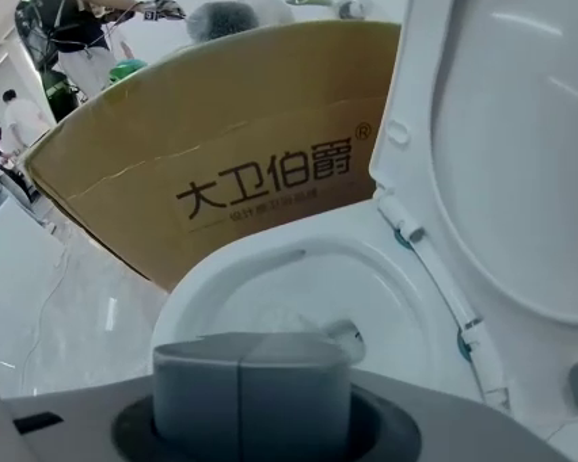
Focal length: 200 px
- nearer to lens (point (95,361) / point (143,144)): Point (143,144)
- point (381,96) depth: 317 millimetres
- depth at point (215,182): 353 millimetres
- point (143,144) to point (95,361) dist: 912 millimetres
- Euclidean point (381,96)–point (434,176): 212 millimetres
- point (175,186) camera distance: 332 millimetres
- Euclidean distance point (215,182) to point (175,186): 70 millimetres
